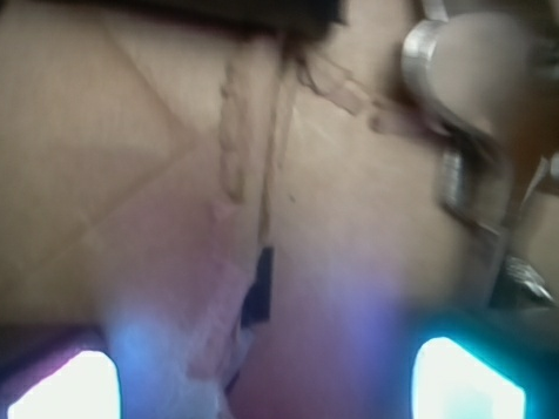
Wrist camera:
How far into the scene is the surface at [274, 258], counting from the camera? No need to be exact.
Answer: Approximately 0.08 m.
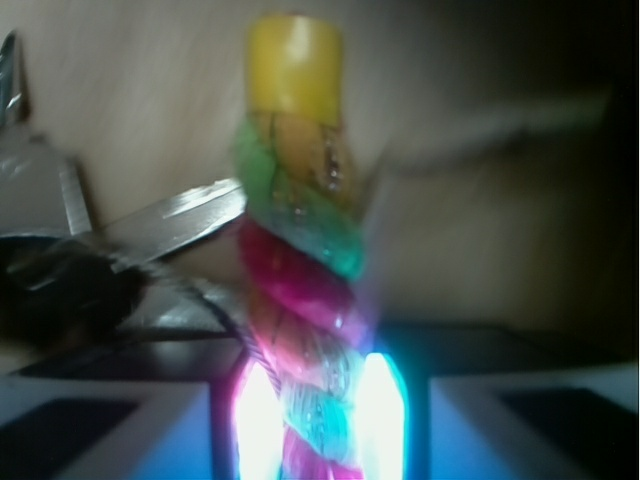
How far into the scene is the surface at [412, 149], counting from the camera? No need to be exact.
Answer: Approximately 0.07 m.
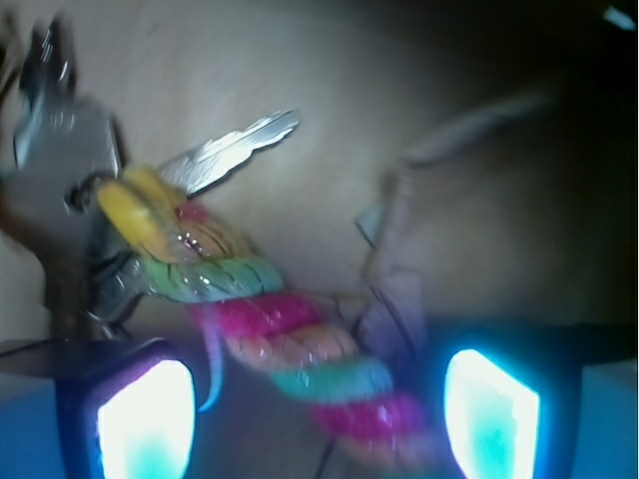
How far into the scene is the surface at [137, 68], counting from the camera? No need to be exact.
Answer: Approximately 0.08 m.
